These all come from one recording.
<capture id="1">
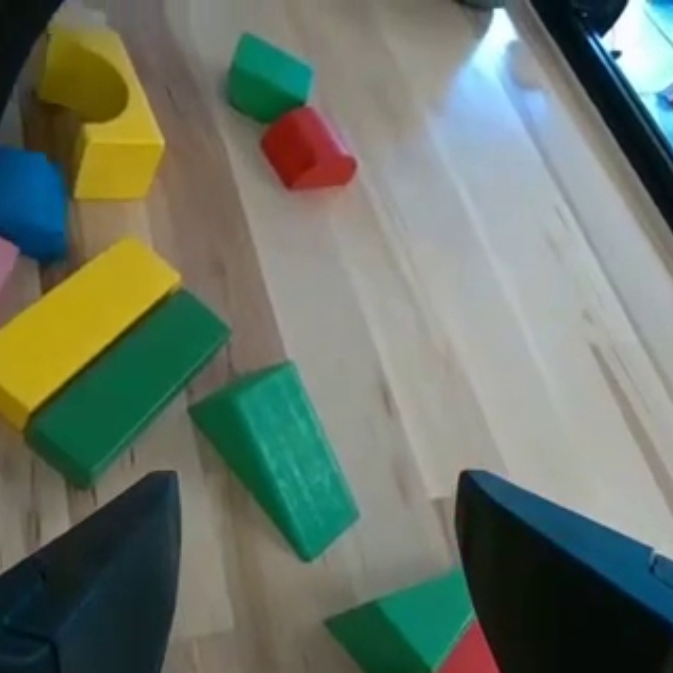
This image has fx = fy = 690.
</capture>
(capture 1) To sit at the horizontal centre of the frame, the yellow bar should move right.
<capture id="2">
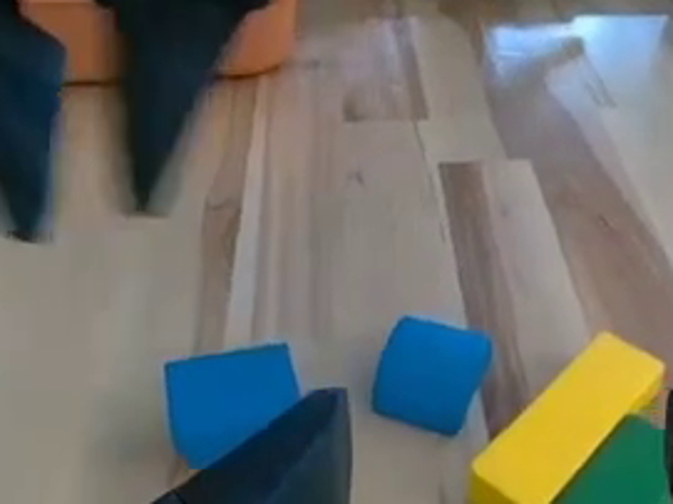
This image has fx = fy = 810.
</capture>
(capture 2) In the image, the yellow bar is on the right.
